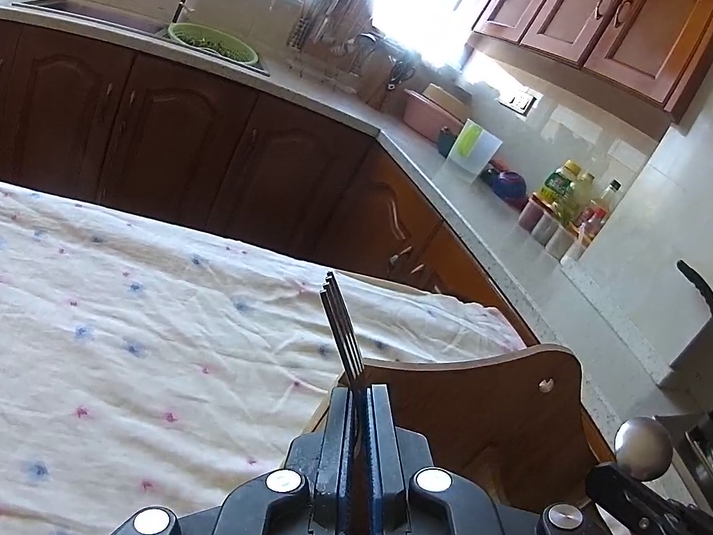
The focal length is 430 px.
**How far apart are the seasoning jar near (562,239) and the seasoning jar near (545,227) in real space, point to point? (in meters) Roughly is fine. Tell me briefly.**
Roughly 0.06 m in a straight line.

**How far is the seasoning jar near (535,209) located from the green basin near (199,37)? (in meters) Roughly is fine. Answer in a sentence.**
I'd say 1.06 m.

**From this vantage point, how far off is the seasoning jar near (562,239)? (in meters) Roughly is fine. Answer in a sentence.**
It's 0.95 m away.

